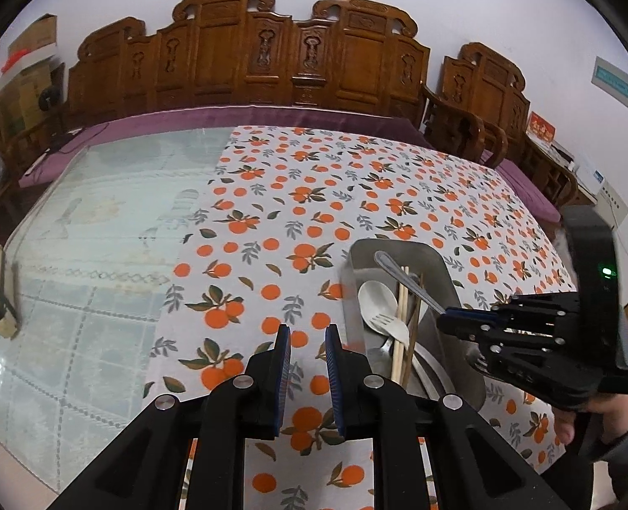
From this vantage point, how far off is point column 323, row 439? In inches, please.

7.5 in

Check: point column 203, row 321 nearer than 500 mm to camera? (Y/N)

Y

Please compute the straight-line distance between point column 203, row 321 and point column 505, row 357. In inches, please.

10.8 in

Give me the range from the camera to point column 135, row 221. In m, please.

0.344 m

